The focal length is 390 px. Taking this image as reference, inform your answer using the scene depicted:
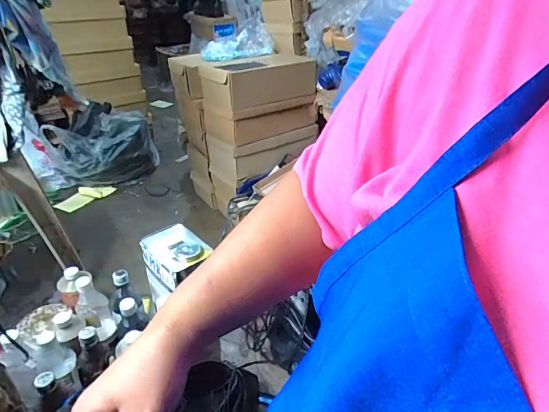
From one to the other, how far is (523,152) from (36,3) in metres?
0.896

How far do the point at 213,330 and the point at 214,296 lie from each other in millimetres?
30

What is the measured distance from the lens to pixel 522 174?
0.509 feet

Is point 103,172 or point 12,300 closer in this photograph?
point 12,300

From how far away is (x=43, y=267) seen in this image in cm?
124.2

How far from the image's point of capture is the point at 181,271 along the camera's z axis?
80.1 cm

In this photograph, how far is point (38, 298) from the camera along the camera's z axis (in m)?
1.052

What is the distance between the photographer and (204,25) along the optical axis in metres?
2.236

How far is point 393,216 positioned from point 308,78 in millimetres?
1075

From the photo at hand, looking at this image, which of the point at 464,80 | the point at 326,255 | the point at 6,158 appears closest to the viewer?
the point at 464,80

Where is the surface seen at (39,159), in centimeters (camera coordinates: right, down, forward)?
(-87.7, -17.4, 145.6)

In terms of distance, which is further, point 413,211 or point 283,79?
point 283,79

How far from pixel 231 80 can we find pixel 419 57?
880 mm

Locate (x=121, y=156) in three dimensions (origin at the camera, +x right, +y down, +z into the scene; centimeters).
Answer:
(-59.1, -18.9, 150.6)

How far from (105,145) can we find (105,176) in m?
0.115

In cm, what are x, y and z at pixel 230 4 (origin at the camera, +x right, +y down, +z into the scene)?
(-24.5, -112.6, 218.9)

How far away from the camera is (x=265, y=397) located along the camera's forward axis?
0.796 meters

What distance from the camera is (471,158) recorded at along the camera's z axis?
163mm

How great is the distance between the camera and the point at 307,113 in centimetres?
123.4

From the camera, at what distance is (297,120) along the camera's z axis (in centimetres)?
122.0

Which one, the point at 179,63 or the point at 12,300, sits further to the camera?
the point at 179,63

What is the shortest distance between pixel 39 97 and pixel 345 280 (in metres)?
0.893

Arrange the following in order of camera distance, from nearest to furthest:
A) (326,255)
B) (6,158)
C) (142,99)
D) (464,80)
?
(464,80)
(326,255)
(6,158)
(142,99)
